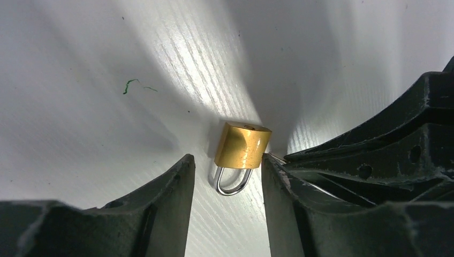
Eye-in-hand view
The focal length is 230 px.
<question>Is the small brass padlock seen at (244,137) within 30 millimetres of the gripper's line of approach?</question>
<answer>Yes.</answer>
